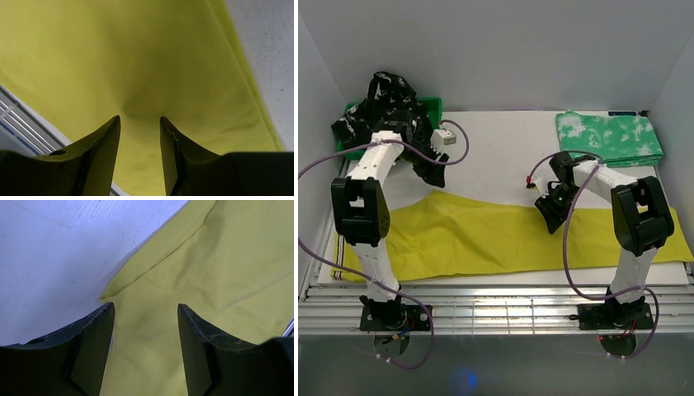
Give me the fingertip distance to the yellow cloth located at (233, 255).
5.6 inches

